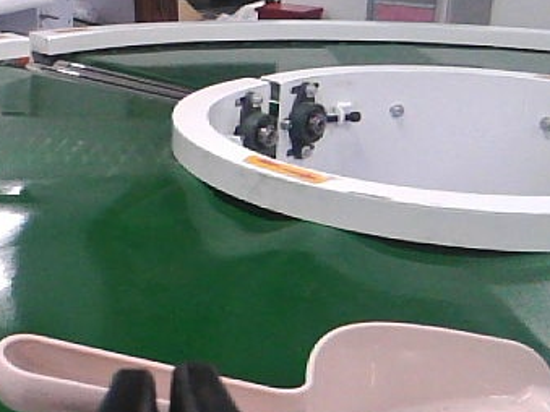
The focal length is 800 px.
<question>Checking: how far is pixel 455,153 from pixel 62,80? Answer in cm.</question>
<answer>Around 58.2 cm, point to point.</answer>
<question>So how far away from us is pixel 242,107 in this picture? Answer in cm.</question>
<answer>100.3 cm, roughly.</answer>
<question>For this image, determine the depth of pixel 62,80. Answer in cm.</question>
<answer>It's about 118.9 cm away.</answer>
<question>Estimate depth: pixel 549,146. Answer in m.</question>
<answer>It's about 1.141 m away.</answer>
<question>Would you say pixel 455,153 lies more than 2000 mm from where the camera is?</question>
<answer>no</answer>
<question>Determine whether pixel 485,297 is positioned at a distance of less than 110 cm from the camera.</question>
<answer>yes</answer>
